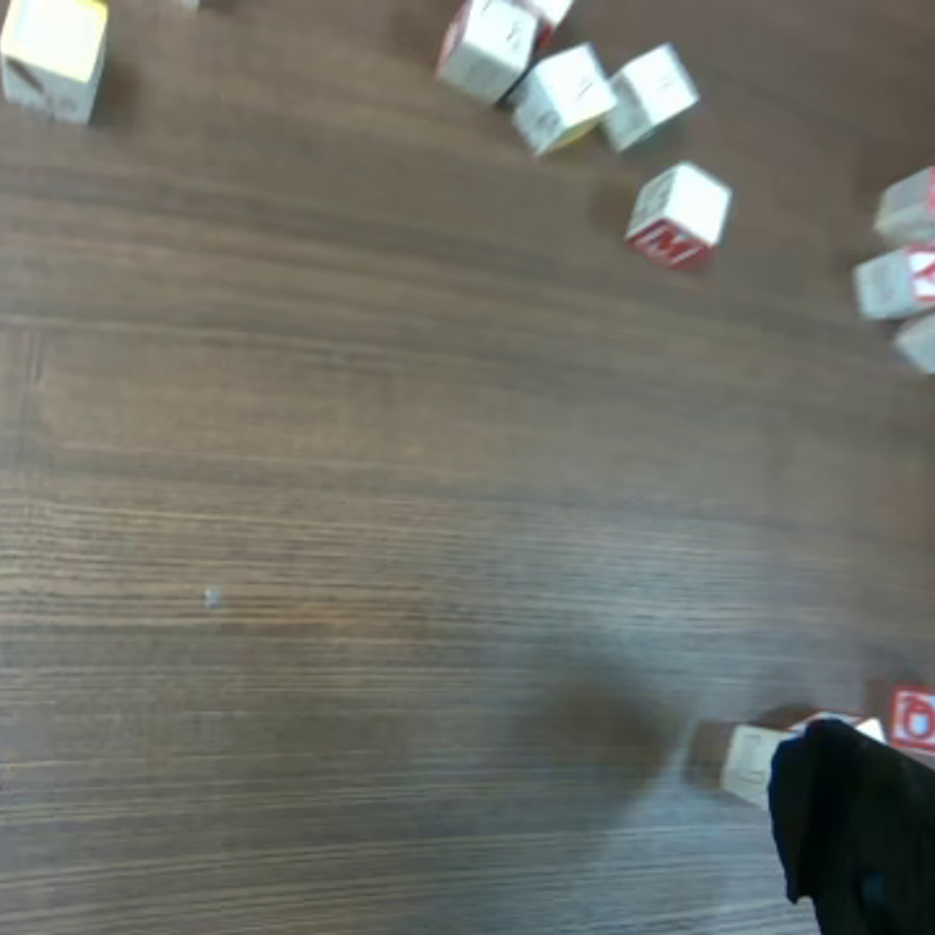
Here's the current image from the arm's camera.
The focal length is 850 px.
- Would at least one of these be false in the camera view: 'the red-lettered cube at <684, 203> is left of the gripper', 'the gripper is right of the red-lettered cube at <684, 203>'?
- Yes
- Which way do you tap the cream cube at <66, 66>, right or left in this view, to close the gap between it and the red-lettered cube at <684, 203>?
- Right
